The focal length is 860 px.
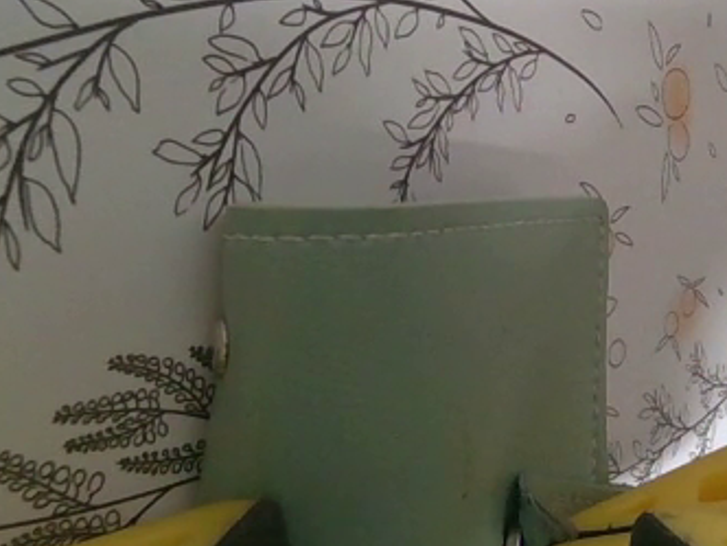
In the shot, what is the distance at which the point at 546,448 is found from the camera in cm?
12.8

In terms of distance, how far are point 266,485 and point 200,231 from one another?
1.18 inches

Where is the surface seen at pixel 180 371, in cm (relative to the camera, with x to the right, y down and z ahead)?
(-2.0, 1.1, 10.0)

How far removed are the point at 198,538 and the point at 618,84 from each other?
0.12 metres

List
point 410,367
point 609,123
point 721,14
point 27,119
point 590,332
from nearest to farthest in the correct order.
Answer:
point 27,119 < point 410,367 < point 590,332 < point 609,123 < point 721,14

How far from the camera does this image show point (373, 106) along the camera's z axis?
0.12 metres

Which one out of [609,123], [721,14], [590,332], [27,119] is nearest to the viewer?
[27,119]

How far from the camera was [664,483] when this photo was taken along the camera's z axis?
125 millimetres

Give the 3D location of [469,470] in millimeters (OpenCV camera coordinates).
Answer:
(15, 27, 116)

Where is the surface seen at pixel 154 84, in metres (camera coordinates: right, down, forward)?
(-0.022, -0.020, 0.095)

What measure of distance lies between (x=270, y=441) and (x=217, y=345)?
1.3 centimetres

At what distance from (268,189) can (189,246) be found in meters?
0.01

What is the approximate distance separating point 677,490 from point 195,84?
8.6cm

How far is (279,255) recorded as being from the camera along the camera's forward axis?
0.323 ft

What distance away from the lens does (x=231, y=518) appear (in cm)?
8.8

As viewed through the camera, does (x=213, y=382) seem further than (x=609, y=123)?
No

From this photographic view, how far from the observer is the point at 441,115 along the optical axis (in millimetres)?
125

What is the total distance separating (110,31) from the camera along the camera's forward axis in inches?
3.57

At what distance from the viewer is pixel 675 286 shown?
7.08 inches

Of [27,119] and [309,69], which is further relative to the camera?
[309,69]

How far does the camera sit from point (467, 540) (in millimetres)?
118

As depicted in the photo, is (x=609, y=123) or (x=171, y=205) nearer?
(x=171, y=205)

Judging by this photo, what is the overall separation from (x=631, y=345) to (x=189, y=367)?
0.329ft
